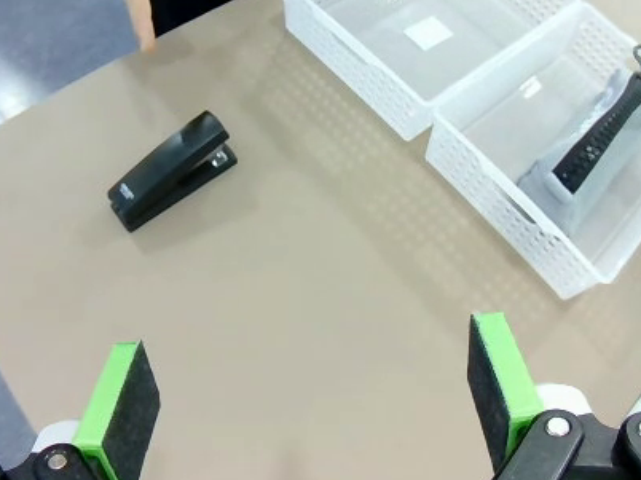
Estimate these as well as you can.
Question: Measure longest side of the black stapler.
a. 0.114 m b. 0.058 m c. 0.225 m
Answer: a.

Question: what depth is the black stapler at
a. 0.479 m b. 0.888 m
Answer: a.

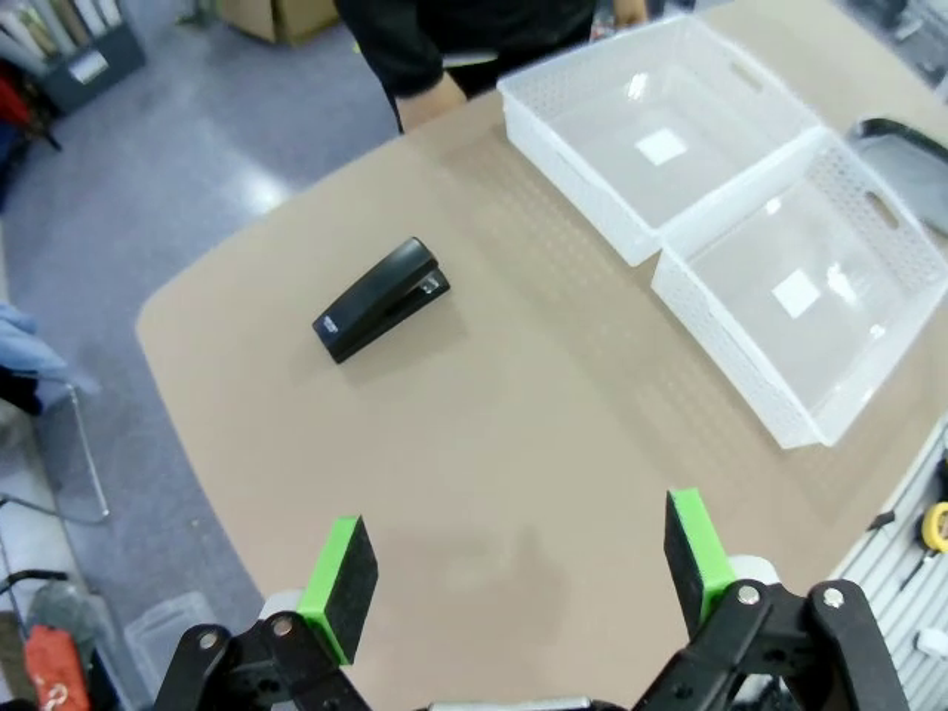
Question: what depth is the black stapler at
a. 0.703 m b. 0.246 m c. 0.416 m
Answer: c.

